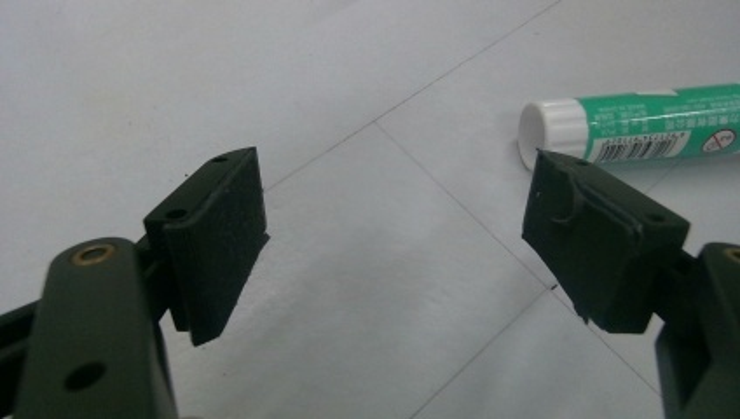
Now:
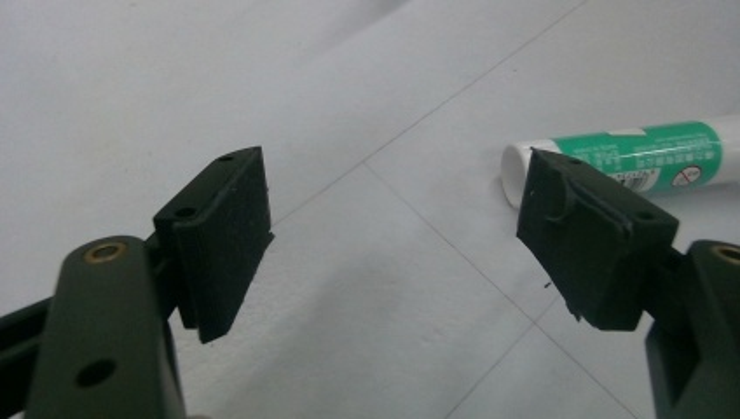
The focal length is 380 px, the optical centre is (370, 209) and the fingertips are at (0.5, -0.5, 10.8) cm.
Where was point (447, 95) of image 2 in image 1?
[464, 56]
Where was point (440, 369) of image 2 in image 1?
[447, 330]
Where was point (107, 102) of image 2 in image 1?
[113, 55]
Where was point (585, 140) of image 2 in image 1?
[611, 100]
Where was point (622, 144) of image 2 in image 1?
[650, 103]
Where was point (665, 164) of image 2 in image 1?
[697, 127]
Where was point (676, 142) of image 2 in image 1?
[711, 103]
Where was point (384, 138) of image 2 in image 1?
[397, 98]
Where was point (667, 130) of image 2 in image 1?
[700, 91]
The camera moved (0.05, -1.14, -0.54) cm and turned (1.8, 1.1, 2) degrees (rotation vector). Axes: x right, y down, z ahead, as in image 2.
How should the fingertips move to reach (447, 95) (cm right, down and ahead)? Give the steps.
In image 1: (464, 56)
Lens distortion: small
Without the rotation = (464, 56) rotated by (-1.8, -1.1, -2) degrees = (450, 67)
Disparity in y = 67 - 95 = -28 px
Pixels from centre = 67 - 209 = -142 px
Depth = (focal length * move down - pixels from centre * move ahead) / disparity = (380 * (-1.14) - (-142) * (-0.54)) / (-28) = (-433.2 - 76.68) / (-28) = -509.88 / (-28) = 18.2 cm
Right of the camera = (x - centre x) * depth / focal length = (447 - 370) * 18.2 / 380 = 3.7 cm
Down from the camera = (y - centre y) * depth / focal length = (95 - 209) * 18.2 / 380 = -5.5 cm
Offset = (right, down, depth) - fingertips = (3.7, -5.5, 18.2) - (0.5, -0.5, 10.8) = (3.2, -5.0, 7.4) cm
Between the fingers? no
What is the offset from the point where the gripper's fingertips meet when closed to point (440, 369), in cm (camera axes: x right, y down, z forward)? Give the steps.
In image 1: (447, 330)
Lens distortion: small
Without the rotation = (447, 330) rotated by (-1.8, -1.1, -2) degrees = (445, 340)
Disparity in y = 340 - 369 = -29 px
Pixels from centre = 340 - 209 = 131 px
Depth = (focal length * move down - pixels from centre * move ahead) / disparity = (380 * (-1.14) - 131 * (-0.54)) / (-29) = (-433.2 - (-70.74)) / (-29) = -362.46 / (-29) = 12.5 cm
Right of the camera = (x - centre x) * depth / focal length = (440 - 370) * 12.5 / 380 = 2.3 cm
Down from the camera = (y - centre y) * depth / focal length = (369 - 209) * 12.5 / 380 = 5.3 cm
Offset = (right, down, depth) - fingertips = (2.3, 5.3, 12.5) - (0.5, -0.5, 10.8) = (1.8, 5.8, 1.7) cm
Between the fingers? no
